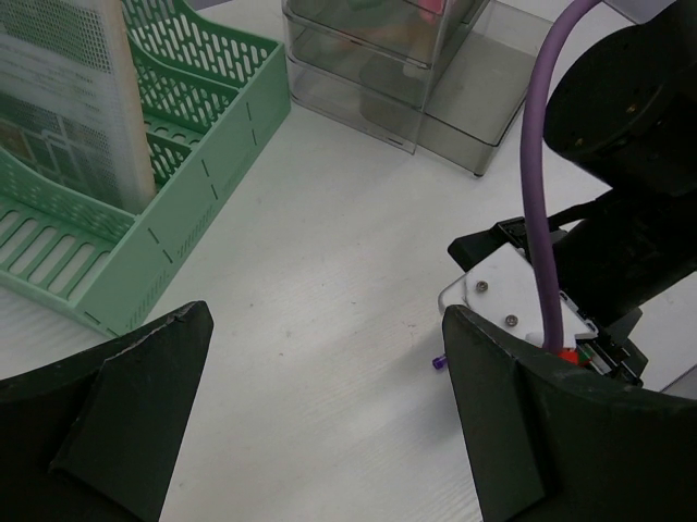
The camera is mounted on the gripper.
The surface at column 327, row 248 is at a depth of 425 mm.
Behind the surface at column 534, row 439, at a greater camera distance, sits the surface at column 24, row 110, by 260 mm.
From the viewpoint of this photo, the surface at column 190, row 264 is 414 mm away.
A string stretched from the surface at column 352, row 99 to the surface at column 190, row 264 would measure 246 mm.
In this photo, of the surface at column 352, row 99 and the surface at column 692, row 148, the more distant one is the surface at column 352, row 99.
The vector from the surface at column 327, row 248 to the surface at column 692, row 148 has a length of 301 mm.
